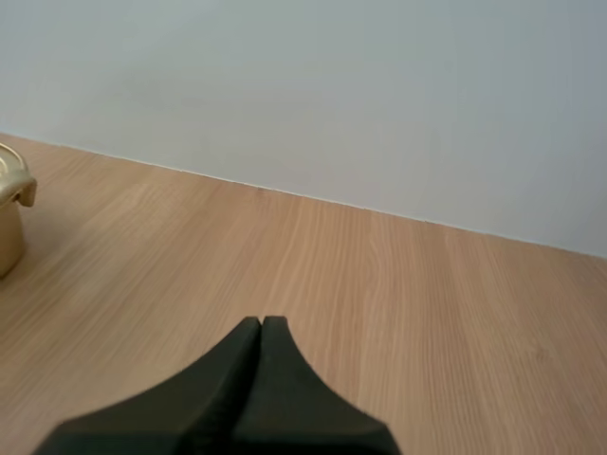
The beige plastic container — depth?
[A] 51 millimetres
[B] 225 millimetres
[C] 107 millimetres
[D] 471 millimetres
B
